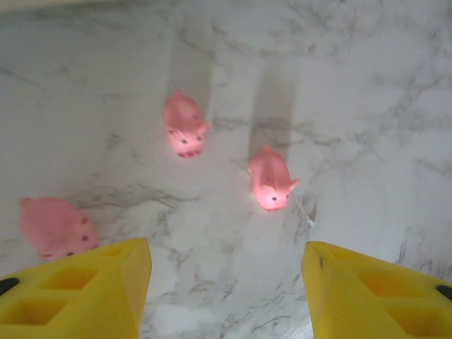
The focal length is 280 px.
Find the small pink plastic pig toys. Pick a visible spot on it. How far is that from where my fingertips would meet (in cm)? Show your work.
Where the fingertips would meet: at (227, 254), depth ≈ 9.5 cm
Small pink plastic pig toys: at (268, 180), depth ≈ 20.4 cm
Forward = object depth - fingertip depth = 20.4 - 9.5 = 10.9 cm
Right of the fingertips ≈ 3.1 cm
Down from the fingertips ≈ -2.1 cm
Straight-line distance = √(forward² + right² + down²) = √(10.9² + 3.1² + (-2.1)²) = 11.5 cm
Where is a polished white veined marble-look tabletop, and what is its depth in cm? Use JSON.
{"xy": [367, 120], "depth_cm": 28.3}
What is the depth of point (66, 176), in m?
0.193
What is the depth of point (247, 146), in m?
0.237
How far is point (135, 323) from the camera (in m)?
0.082
